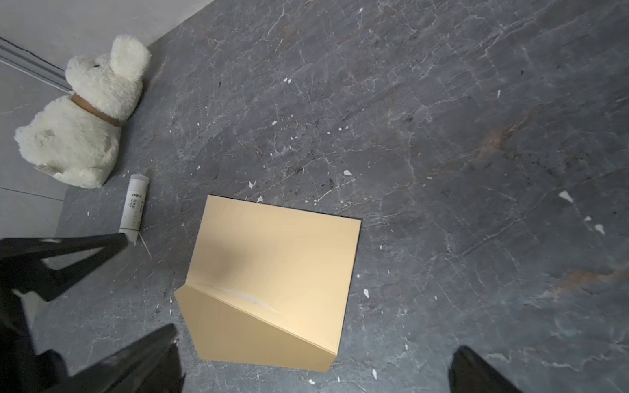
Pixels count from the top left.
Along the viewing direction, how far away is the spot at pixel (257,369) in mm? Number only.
266

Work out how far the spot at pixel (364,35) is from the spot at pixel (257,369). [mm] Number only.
341

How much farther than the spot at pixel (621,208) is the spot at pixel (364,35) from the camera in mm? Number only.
132

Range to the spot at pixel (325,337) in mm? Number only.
237

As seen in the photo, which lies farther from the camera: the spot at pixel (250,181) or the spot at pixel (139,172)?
spot at pixel (139,172)

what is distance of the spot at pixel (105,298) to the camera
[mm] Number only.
441

